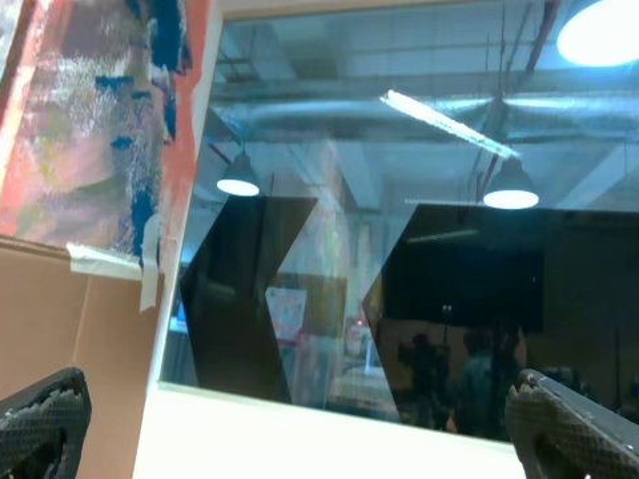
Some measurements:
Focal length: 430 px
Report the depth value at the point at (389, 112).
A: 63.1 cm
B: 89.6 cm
B
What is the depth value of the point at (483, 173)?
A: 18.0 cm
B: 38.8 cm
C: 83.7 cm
C
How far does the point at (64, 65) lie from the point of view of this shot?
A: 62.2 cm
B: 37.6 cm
A
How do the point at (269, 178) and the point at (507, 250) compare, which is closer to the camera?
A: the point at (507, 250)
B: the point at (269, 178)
A
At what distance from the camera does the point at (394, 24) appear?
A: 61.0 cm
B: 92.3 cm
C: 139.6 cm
B
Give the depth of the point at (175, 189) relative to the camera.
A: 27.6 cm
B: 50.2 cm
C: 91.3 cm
C
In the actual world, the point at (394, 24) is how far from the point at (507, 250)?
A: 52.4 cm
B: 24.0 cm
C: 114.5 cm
A
